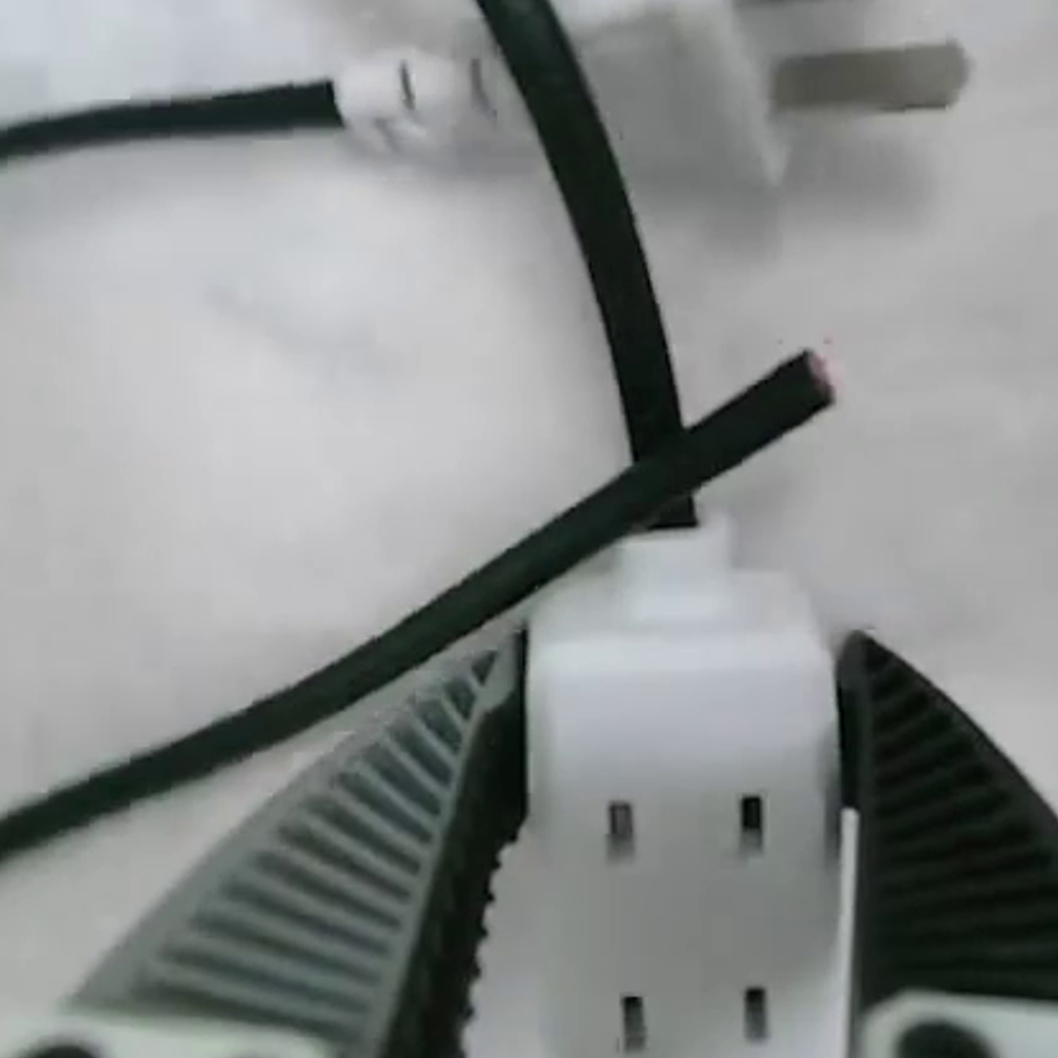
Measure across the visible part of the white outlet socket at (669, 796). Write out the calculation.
Real size ≈ 3.1 cm
Opposite edges: (526, 796), (842, 796)
Apparent size = 842 - 526 = 316 px
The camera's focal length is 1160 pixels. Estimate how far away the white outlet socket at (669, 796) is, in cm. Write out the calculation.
Distance from the camera = focal length * real size / apparent size = 1160 * 3.1 / 316 = 11.4 cm
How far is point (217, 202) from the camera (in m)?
0.118
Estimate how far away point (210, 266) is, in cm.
12.0
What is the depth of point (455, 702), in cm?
11.8
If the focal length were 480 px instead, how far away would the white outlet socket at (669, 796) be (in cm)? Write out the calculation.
Distance from the camera = focal length * real size / apparent size = 480 * 3.1 / 316 = 4.7 cm
